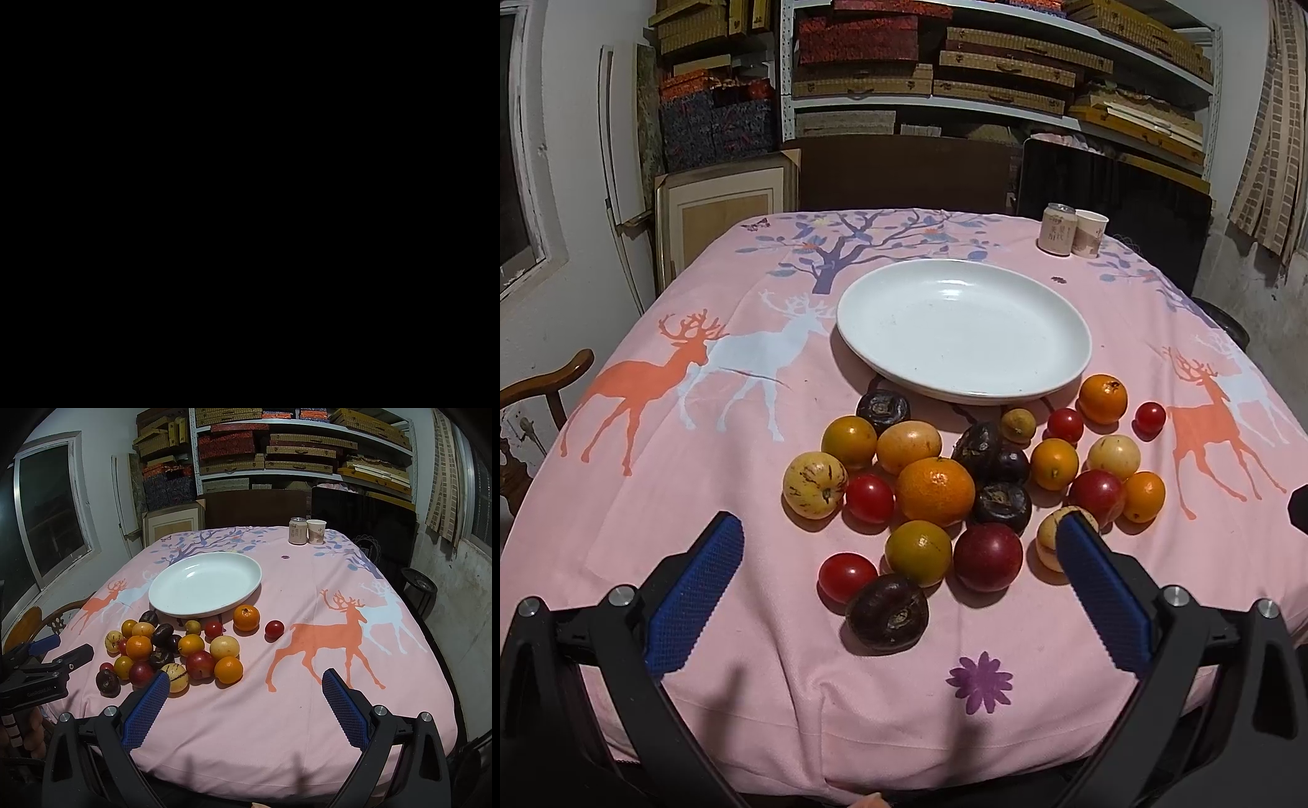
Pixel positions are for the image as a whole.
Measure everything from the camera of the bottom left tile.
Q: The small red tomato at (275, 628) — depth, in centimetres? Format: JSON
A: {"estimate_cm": 29.2}
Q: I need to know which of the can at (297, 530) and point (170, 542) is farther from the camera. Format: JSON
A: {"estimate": "point (170, 542)"}
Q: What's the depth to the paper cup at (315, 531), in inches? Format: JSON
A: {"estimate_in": 22.9}
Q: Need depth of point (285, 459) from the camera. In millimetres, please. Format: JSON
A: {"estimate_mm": 1059}
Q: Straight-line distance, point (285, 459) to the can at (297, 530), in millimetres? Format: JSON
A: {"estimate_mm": 1052}
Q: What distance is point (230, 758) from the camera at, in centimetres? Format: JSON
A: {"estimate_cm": 16.3}
